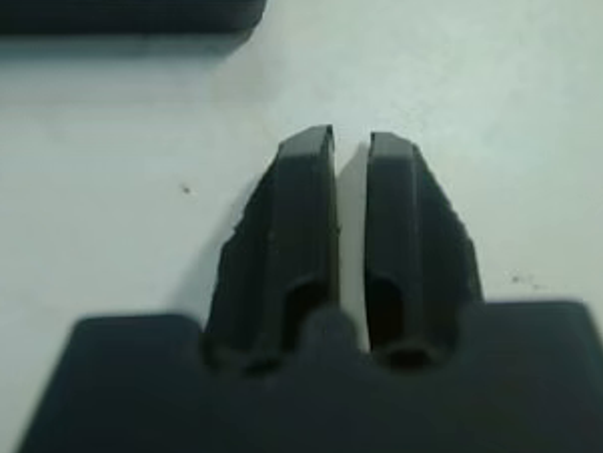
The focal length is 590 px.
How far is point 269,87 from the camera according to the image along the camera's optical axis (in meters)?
0.116

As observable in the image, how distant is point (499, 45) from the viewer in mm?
123

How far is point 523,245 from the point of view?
11.8 centimetres

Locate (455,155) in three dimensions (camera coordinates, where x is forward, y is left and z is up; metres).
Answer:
(0.119, -0.032, 0.015)

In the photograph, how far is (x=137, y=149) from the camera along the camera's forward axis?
11.1 cm

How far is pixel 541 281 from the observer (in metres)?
0.117

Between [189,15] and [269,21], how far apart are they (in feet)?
0.060

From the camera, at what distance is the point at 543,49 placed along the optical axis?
0.124 meters

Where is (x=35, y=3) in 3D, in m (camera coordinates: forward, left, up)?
(0.099, 0.044, 0.037)

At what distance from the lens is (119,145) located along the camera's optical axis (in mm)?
111

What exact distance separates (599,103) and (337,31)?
60 millimetres

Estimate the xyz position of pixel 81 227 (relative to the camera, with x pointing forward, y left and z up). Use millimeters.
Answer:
(108, 39, 0)

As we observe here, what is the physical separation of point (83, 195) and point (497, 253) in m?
0.079

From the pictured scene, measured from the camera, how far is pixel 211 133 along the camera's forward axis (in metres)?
0.113

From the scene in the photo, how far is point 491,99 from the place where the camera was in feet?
0.398
